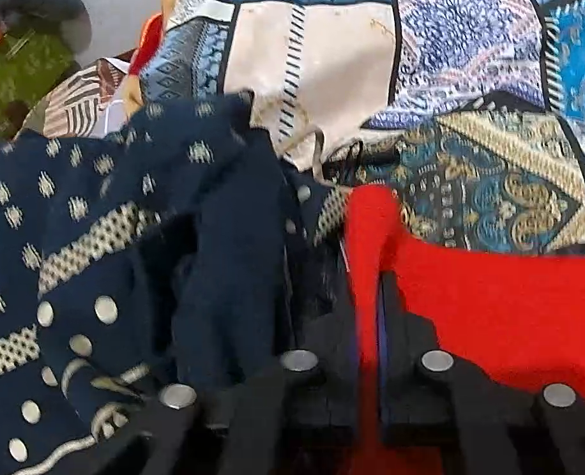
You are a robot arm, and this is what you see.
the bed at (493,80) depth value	262 mm
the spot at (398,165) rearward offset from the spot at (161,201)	102 mm
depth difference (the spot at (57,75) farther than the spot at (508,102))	898 mm
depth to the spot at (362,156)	252 mm
